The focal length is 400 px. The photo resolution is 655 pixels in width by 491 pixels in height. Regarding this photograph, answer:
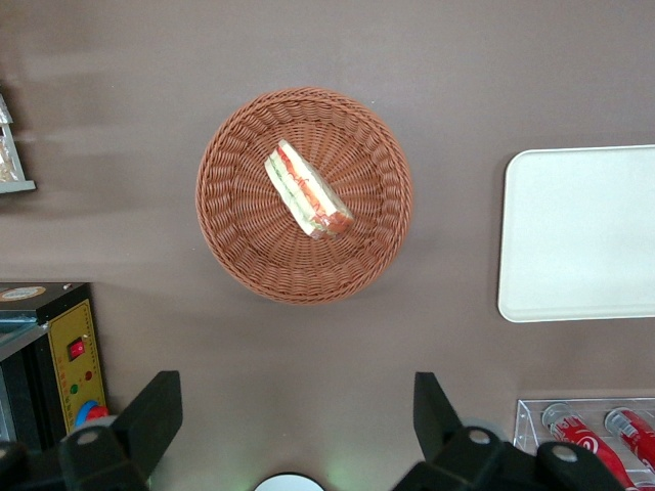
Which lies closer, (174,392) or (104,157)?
(174,392)

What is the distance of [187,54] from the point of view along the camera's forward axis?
54.3 cm

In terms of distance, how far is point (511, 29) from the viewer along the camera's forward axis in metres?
0.532

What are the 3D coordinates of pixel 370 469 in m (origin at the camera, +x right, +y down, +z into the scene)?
(0.072, 0.385, 0.696)

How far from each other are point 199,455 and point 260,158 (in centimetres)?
52.6

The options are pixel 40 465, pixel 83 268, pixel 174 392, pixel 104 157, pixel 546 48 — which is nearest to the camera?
pixel 40 465

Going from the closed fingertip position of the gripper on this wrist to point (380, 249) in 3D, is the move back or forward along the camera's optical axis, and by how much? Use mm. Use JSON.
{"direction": "forward", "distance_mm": 398}

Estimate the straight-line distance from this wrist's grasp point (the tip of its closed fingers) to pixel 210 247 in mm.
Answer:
420

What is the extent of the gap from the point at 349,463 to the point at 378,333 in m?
0.252

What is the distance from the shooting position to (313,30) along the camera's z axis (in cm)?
53.4

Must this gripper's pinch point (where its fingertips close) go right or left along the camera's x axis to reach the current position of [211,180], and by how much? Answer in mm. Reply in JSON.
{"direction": "left", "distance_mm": 149}

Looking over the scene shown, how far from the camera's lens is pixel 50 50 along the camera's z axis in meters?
0.543

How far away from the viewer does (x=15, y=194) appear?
589 mm

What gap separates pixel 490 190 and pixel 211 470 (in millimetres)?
665

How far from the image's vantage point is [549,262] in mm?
605

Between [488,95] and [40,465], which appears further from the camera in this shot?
[488,95]

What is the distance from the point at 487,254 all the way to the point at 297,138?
0.333m

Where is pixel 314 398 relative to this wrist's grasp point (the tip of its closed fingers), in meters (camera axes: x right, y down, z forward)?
(-0.014, 0.195, 0.501)

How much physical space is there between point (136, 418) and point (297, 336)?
1.740 ft

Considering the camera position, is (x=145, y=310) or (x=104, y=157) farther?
(x=145, y=310)

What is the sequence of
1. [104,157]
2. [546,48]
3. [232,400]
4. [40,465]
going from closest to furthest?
[40,465], [546,48], [104,157], [232,400]

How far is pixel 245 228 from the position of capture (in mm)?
585

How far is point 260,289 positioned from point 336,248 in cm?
12.6

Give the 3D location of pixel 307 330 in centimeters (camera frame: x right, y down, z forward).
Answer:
(-3.6, 12.8, 63.6)

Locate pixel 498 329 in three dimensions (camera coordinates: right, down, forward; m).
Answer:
(0.270, 0.127, 0.633)

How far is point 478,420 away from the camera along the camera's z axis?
672mm

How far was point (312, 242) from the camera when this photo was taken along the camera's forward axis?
0.589m
